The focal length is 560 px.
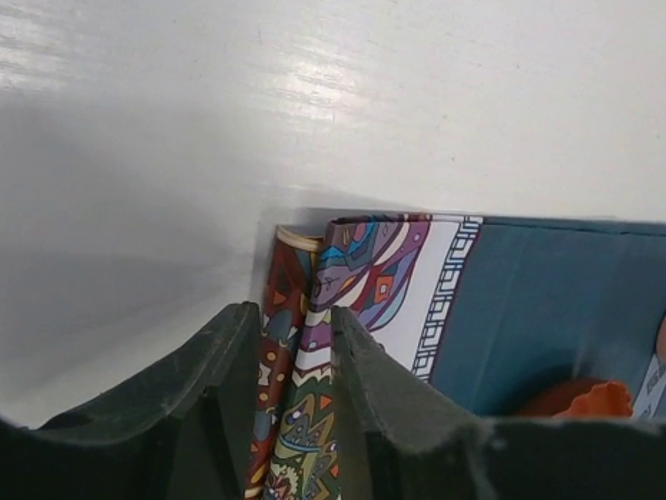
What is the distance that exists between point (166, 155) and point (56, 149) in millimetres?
26

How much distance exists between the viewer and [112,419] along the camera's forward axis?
71mm

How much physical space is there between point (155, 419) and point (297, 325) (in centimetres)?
9.8

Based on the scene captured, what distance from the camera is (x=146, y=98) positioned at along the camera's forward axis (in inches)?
5.09

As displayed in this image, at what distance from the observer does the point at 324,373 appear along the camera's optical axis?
0.180 m

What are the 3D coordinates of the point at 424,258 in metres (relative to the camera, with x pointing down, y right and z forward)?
(0.003, 0.033, 0.203)

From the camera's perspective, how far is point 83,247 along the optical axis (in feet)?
0.431

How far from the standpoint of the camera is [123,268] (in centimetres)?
13.9

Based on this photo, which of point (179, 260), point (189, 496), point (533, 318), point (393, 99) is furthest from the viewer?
point (533, 318)

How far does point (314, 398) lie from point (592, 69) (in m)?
0.174

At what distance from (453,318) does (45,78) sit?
6.67 inches

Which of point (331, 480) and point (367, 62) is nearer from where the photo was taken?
point (367, 62)

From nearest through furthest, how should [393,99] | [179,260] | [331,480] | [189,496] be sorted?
[189,496] < [179,260] < [393,99] < [331,480]

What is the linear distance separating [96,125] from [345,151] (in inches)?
2.88

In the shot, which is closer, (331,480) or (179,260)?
(179,260)

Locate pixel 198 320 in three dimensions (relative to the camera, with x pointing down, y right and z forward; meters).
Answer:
(0.020, -0.038, 0.158)

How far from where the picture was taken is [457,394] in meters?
0.250

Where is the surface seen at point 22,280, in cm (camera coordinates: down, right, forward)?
(0.7, -7.2, 12.5)

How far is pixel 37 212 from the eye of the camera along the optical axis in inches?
4.83

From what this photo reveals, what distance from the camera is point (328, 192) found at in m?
0.171

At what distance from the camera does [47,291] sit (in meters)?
0.130

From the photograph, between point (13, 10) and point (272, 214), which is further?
point (272, 214)
